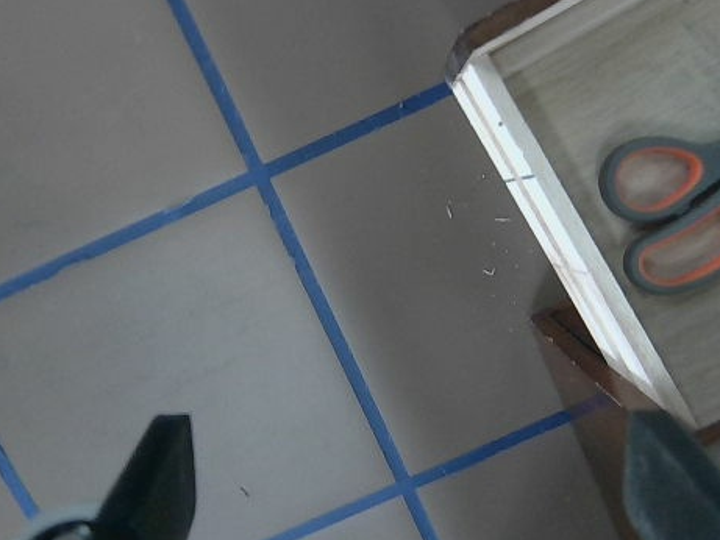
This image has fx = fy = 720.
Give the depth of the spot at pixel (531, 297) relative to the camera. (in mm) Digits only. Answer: 472
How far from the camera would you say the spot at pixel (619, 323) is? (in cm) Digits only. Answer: 33.2
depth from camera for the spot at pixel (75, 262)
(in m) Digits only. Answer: 0.450
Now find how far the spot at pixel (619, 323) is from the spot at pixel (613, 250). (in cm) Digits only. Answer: 4.1
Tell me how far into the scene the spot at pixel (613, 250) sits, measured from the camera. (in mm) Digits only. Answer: 354
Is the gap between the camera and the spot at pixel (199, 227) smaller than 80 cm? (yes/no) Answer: Yes.
